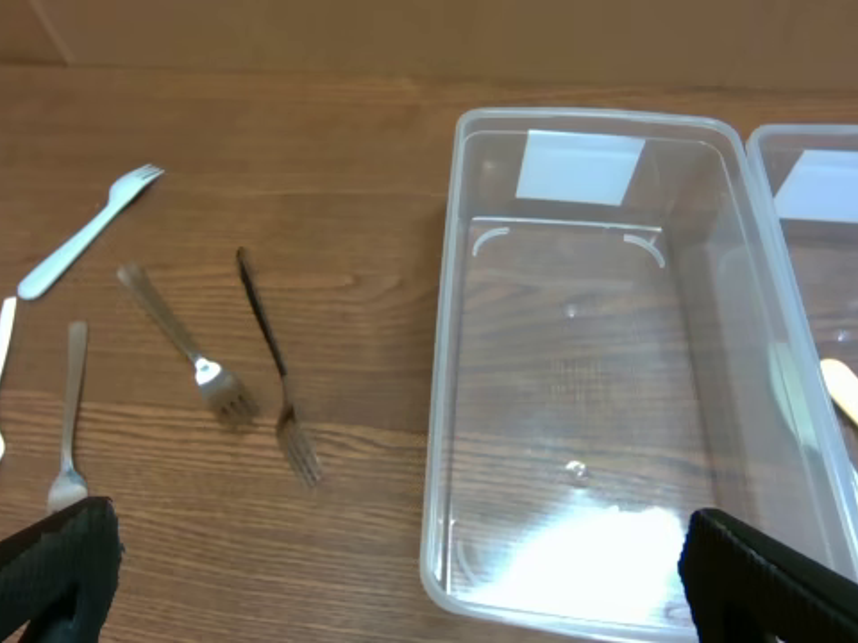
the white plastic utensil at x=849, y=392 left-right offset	288 millimetres to the right
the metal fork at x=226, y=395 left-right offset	120 millimetres to the left
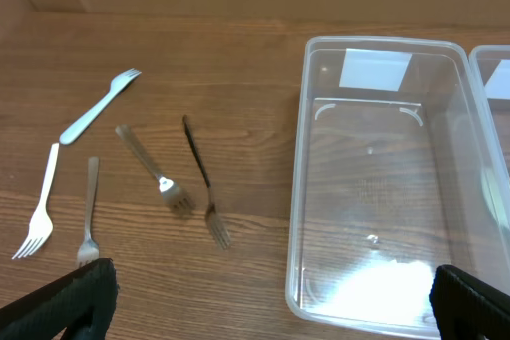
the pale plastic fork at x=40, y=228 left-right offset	275 millimetres to the left
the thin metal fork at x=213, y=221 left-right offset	72 millimetres to the left
